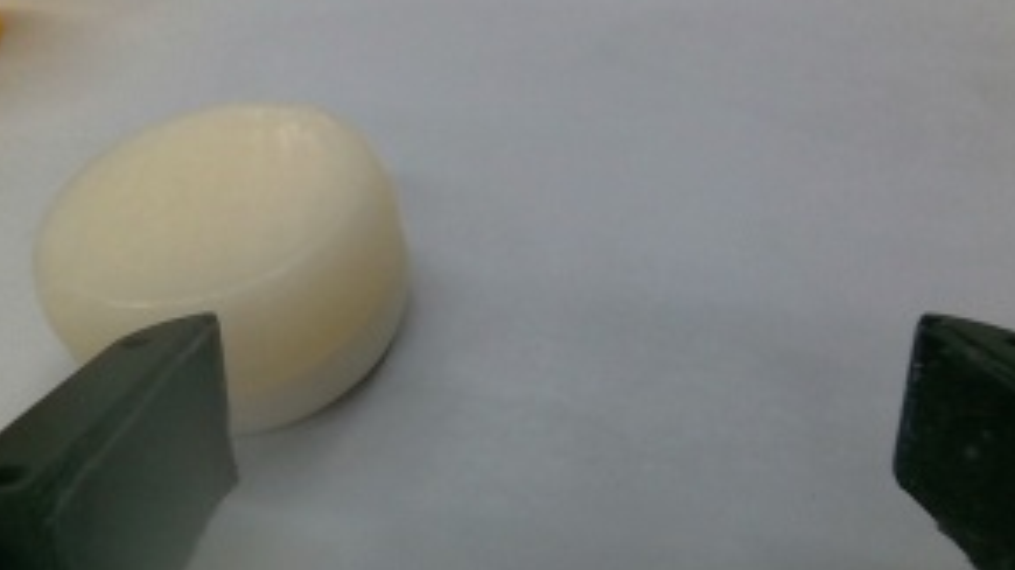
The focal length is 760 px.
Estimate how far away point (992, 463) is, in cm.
7.8
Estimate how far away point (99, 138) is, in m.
0.221
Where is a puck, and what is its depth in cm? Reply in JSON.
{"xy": [225, 260], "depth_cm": 12.9}
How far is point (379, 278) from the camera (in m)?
0.139
